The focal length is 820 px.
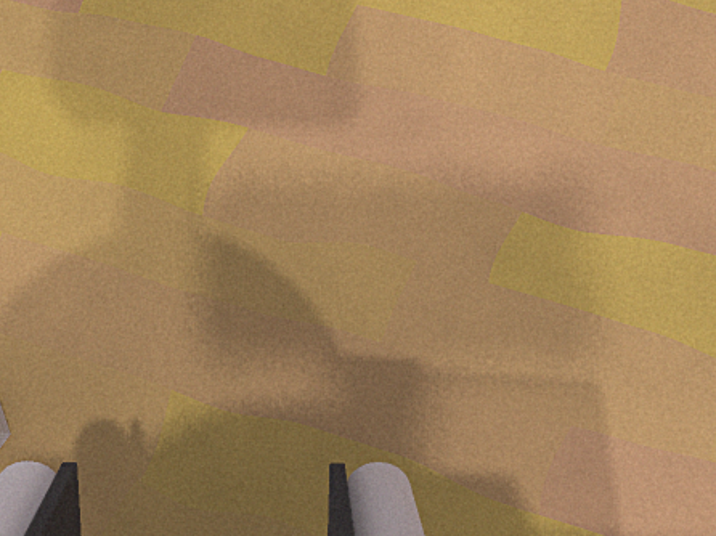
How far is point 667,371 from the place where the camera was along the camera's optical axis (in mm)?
138

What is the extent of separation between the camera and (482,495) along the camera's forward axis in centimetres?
13.4

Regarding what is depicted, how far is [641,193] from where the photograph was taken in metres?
0.147

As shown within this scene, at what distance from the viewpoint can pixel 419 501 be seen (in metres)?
0.134

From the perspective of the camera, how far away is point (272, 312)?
145 mm

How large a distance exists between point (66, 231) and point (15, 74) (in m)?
0.038

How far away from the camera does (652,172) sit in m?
0.148

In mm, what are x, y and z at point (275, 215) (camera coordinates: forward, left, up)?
(150, 15, 10)

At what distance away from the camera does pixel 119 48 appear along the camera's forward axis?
0.162 m

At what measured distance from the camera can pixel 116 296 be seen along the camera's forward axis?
14.7cm

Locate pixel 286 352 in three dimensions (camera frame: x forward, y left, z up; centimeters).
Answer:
(14.3, 1.3, -1.5)

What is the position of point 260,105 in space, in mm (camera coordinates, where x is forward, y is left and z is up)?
(157, 19, 32)

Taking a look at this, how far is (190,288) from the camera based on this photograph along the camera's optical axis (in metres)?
0.147
